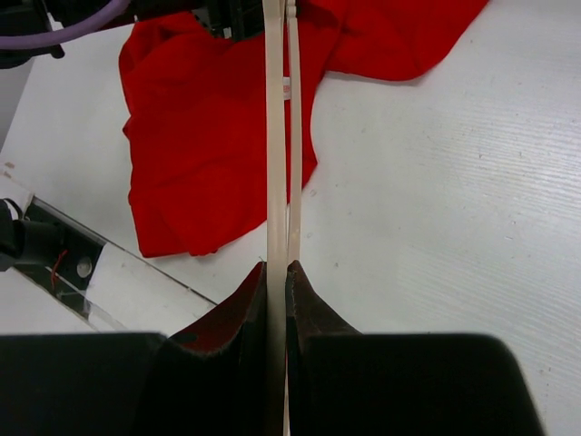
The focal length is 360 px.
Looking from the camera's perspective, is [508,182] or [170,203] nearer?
[508,182]

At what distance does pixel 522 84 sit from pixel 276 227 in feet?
1.020

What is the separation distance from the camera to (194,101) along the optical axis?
0.414 m

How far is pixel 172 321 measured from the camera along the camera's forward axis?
44.6 cm

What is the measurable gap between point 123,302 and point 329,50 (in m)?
0.411

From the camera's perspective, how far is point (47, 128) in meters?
0.613

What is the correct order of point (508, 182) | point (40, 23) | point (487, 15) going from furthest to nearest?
point (487, 15), point (508, 182), point (40, 23)

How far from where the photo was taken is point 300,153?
15.35 inches

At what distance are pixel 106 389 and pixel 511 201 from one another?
0.349m

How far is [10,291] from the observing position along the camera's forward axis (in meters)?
0.601

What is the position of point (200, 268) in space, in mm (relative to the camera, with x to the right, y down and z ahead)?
(-113, 58, 439)

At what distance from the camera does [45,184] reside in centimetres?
59.4

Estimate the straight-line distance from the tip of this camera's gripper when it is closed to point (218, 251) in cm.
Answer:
29.3

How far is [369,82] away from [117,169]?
37.5 cm

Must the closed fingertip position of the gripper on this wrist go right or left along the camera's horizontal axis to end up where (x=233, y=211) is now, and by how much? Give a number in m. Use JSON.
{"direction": "left", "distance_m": 0.058}

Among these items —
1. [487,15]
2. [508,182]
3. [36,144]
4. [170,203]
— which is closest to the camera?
[508,182]

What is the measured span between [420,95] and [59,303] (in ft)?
1.900

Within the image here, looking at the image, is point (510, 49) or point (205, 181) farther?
point (205, 181)

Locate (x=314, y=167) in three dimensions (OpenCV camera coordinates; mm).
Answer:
(24, -57, 389)

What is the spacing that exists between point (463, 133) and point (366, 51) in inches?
5.06

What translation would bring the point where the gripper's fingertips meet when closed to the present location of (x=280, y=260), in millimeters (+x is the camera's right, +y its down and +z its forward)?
(1, -5, -23)

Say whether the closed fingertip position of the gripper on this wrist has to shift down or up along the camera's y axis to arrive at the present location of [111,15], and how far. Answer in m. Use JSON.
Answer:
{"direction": "up", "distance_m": 0.172}

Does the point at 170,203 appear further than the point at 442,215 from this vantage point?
Yes

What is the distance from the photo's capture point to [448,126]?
340 millimetres

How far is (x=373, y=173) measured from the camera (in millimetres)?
364

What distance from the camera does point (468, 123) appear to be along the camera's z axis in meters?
0.333

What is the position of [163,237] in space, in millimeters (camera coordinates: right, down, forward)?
(-153, 20, 426)
